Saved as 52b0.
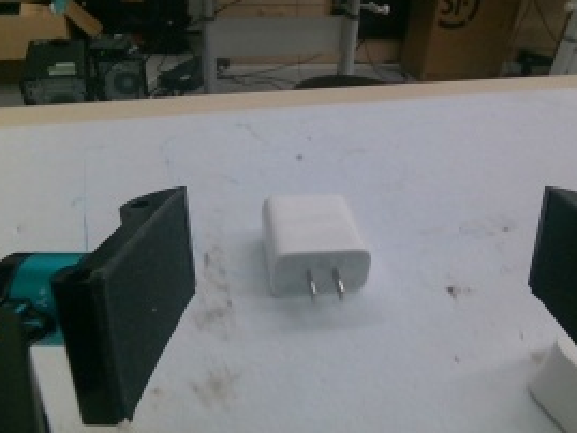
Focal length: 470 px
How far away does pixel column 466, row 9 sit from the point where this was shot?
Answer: Depth: 2370 mm.
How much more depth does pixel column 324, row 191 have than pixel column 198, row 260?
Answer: Pixel column 324, row 191 is farther by 60 mm.
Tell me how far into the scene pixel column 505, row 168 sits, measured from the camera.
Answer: Roughly 349 mm from the viewpoint.
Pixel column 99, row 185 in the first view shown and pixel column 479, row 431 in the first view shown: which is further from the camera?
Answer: Pixel column 99, row 185 in the first view shown is farther.
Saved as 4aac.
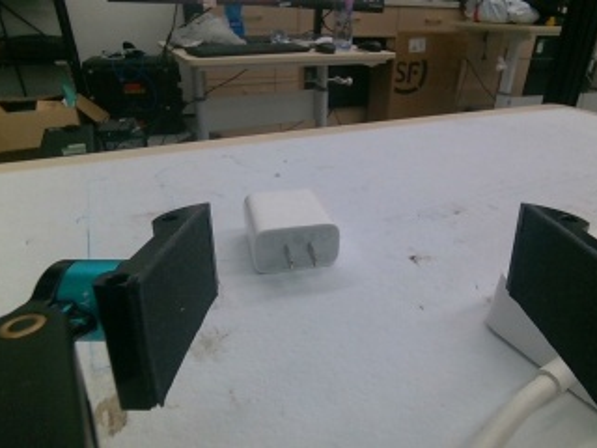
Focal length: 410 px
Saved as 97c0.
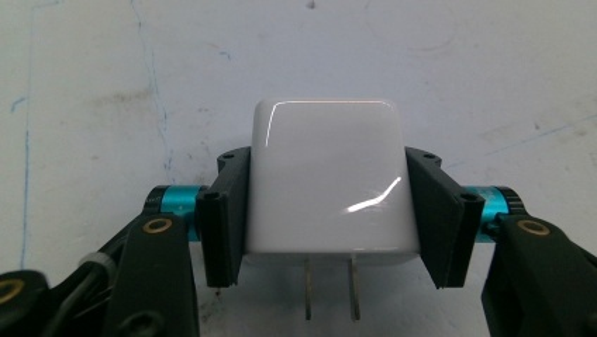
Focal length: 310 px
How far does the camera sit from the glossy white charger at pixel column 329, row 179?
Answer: Roughly 77 mm.
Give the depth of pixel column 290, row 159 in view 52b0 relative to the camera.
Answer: It's 341 mm away.
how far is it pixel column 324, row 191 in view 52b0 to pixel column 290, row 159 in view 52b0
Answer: They're about 47 mm apart.
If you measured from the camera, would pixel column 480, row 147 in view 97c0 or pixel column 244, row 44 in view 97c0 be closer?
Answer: That would be pixel column 480, row 147 in view 97c0.
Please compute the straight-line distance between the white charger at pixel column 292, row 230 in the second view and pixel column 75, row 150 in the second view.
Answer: Just about 1395 mm.
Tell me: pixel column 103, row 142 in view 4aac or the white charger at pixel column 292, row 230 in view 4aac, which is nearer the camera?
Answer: The white charger at pixel column 292, row 230 in view 4aac is closer.
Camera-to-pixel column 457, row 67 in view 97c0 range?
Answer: It's 156 mm away.
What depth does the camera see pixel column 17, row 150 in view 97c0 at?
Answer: Roughly 128 mm from the viewpoint.
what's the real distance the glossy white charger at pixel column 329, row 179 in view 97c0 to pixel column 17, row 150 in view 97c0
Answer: 137 mm
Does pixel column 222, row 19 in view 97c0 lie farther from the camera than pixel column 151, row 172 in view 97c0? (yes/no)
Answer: yes
